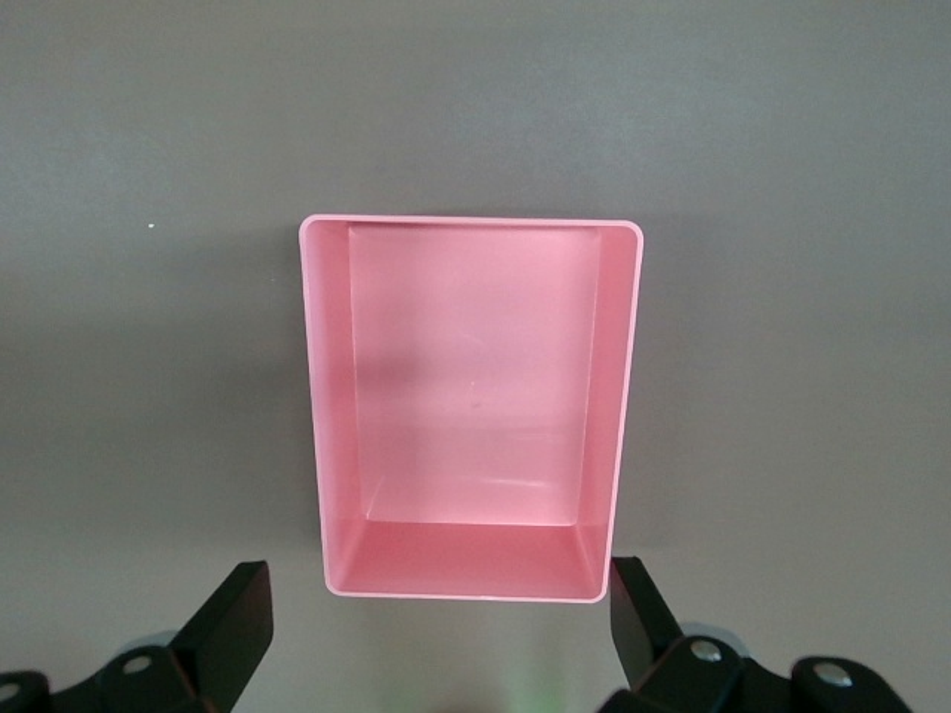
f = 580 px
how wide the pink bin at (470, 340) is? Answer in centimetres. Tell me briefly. The pink bin at (470, 340) is roughly 24.2 centimetres across.
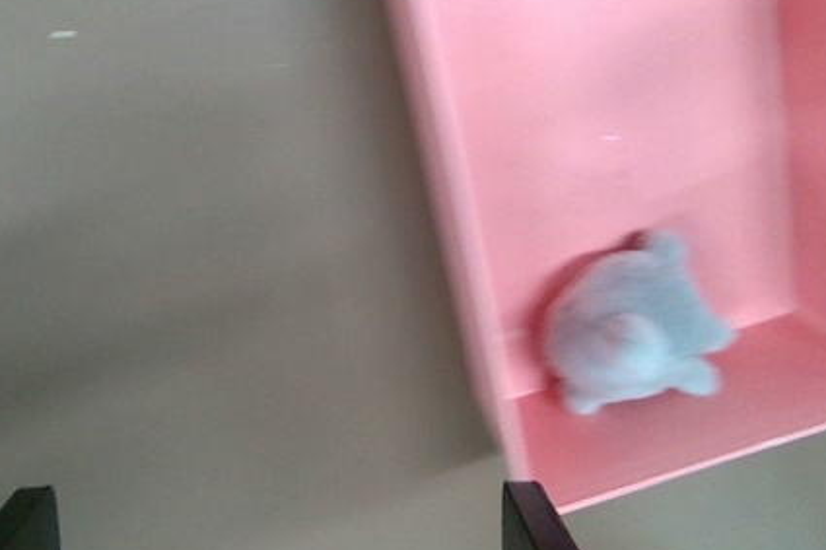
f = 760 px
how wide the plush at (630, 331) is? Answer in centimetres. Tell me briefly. The plush at (630, 331) is roughly 8.9 centimetres across.
